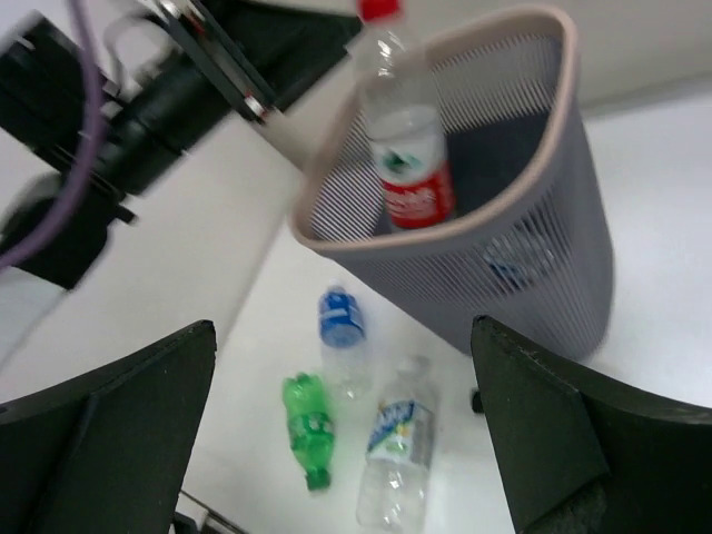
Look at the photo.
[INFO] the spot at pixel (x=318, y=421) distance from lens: 61 cm
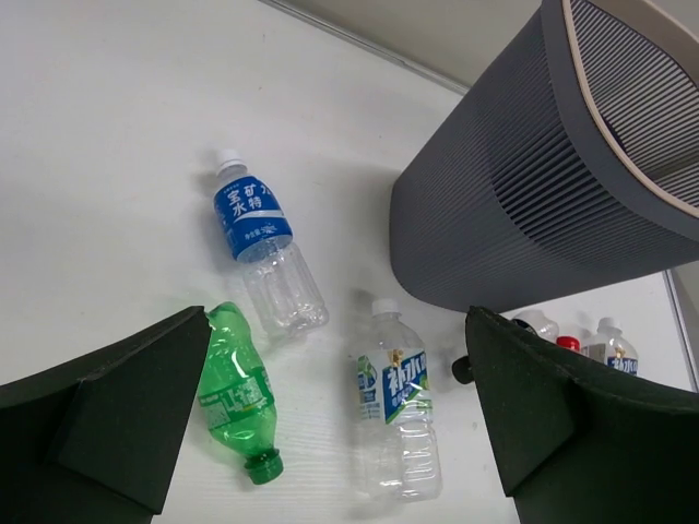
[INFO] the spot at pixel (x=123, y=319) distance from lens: 38 cm
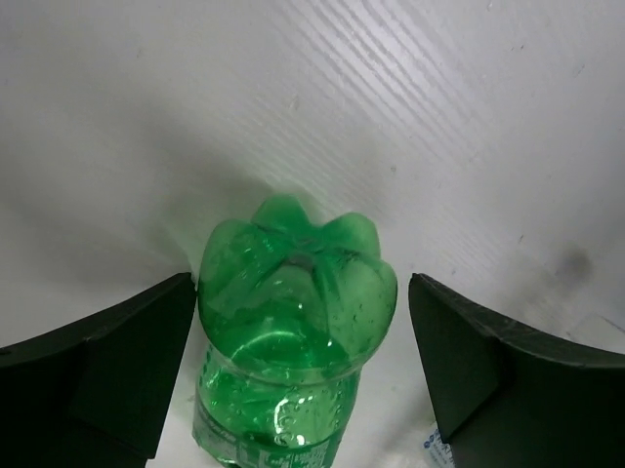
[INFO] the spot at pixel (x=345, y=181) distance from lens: 15 cm
